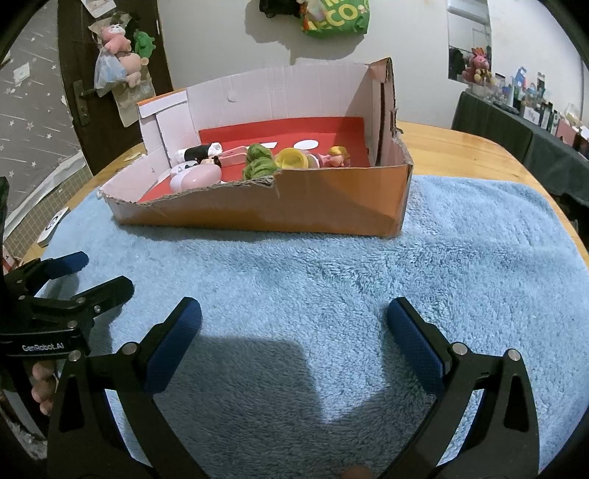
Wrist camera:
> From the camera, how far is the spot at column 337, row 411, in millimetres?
76 mm
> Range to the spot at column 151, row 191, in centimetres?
24.0 cm
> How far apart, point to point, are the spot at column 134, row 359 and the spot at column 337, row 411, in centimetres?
8.4 cm
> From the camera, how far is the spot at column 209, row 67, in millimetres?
1092 mm
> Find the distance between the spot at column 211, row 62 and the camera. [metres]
1.063 m
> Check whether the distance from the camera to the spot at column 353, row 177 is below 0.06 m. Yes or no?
no
